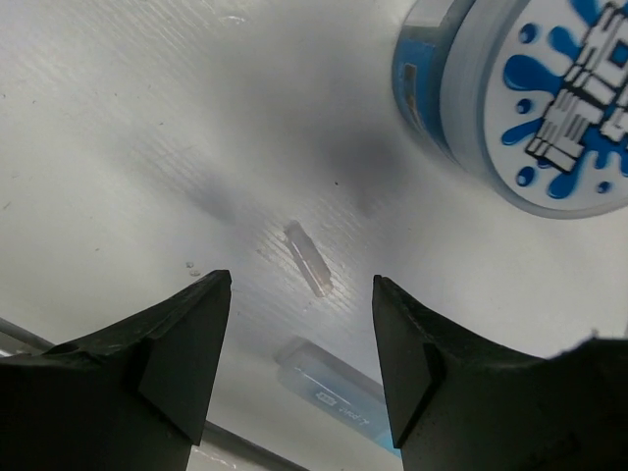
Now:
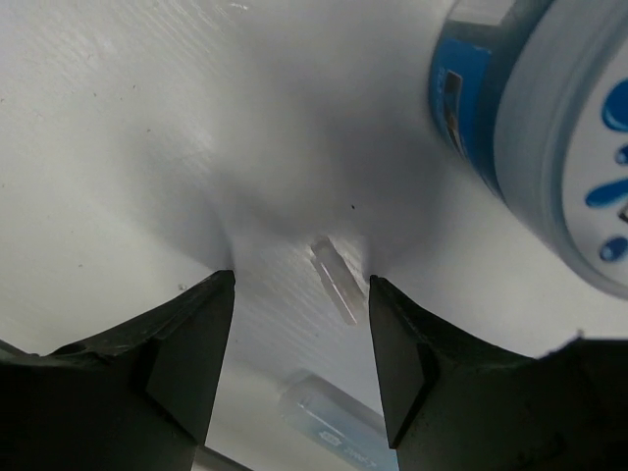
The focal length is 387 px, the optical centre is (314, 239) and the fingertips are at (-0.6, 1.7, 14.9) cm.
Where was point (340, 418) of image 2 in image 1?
[334, 381]
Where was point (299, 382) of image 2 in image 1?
[295, 349]
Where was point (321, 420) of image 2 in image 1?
[317, 382]
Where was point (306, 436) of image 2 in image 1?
[303, 398]
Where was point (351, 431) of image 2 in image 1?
[345, 393]
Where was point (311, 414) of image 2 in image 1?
[307, 376]
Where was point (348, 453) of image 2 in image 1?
[343, 412]
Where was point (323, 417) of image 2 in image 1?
[318, 379]
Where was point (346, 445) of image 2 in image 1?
[341, 405]
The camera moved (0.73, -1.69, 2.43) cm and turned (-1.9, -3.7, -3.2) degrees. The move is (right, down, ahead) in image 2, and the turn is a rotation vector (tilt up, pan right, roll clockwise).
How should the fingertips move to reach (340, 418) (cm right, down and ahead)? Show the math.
Match in image 1: (334, 381)
Lens distortion: small
With the camera's turn undone = (334, 381) rotated by (1.9, 3.7, 3.2) degrees = (351, 369)
Disparity in y = 369 - 418 = -49 px
Pixels from centre = 369 - 239 = 130 px
Depth = (focal length * move down - pixels from centre * move ahead) / disparity = (387 * (-1.69) - 130 * 2.43) / (-49) = (-654.03 - 315.9) / (-49) = -969.93 / (-49) = 19.8 cm
Right of the camera = (x - centre x) * depth / focal length = (340 - 314) * 19.8 / 387 = 1.3 cm
Down from the camera = (y - centre y) * depth / focal length = (418 - 239) * 19.8 / 387 = 9.2 cm
Offset = (right, down, depth) - fingertips = (1.3, 9.2, 19.8) - (-0.6, 1.7, 14.9) = (1.9, 7.5, 4.9) cm
Between the fingers? no
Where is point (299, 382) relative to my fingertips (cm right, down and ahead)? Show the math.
Match in image 1: (295, 349)
Lens distortion: small
With the camera's turn undone = (295, 349) rotated by (1.9, 3.7, 3.2) degrees = (314, 335)
Disparity in y = 335 - 382 = -47 px
Pixels from centre = 335 - 239 = 96 px
Depth = (focal length * move down - pixels from centre * move ahead) / disparity = (387 * (-1.69) - 96 * 2.43) / (-47) = (-654.03 - 233.28) / (-47) = -887.31 / (-47) = 18.9 cm
Right of the camera = (x - centre x) * depth / focal length = (299 - 314) * 18.9 / 387 = -0.7 cm
Down from the camera = (y - centre y) * depth / focal length = (382 - 239) * 18.9 / 387 = 7.0 cm
Offset = (right, down, depth) - fingertips = (-0.7, 7.0, 18.9) - (-0.6, 1.7, 14.9) = (-0.1, 5.3, 4.0) cm
Between the fingers? no
